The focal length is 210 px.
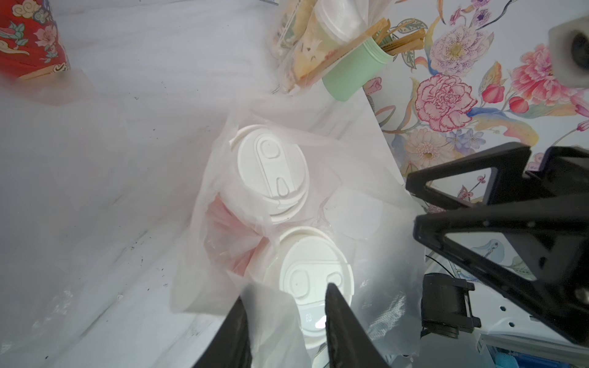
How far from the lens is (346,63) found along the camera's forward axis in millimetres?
493

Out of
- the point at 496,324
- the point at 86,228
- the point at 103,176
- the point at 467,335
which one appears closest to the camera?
the point at 86,228

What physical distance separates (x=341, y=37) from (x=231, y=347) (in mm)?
407

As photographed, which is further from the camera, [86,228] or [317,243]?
[86,228]

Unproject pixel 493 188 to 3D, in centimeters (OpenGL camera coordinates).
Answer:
(14.6, -0.6, -14.9)

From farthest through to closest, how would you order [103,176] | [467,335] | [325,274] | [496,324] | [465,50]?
[465,50] > [467,335] > [496,324] > [103,176] > [325,274]

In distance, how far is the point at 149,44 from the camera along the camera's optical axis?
0.35 meters

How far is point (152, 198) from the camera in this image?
0.925 ft

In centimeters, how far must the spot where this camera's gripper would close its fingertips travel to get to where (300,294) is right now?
6.1

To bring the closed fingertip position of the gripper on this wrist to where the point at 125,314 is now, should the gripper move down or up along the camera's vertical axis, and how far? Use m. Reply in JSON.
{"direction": "down", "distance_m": 0.094}

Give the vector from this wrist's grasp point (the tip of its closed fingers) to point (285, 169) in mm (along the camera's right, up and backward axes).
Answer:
(-5, 59, -89)

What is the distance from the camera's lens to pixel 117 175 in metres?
0.27

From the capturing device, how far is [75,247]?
0.23m

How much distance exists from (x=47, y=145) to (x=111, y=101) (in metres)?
0.09

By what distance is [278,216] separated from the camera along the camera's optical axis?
16.9cm

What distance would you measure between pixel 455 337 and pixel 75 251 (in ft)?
1.68

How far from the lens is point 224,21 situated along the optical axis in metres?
0.45

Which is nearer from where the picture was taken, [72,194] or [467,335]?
[72,194]

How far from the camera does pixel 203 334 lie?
10.44 inches

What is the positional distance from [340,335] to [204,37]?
50.0 cm

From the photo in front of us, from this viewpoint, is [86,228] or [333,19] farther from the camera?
[333,19]

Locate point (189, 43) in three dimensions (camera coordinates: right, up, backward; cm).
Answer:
(-19.2, 23.9, -38.7)

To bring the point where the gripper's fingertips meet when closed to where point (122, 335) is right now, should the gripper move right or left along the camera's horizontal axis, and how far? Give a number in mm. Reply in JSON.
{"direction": "left", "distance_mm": 187}

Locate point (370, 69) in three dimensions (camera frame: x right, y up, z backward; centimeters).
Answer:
(18.8, 24.4, -49.0)

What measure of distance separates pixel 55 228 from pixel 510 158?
42.4 cm

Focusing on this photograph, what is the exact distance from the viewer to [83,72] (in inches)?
11.26
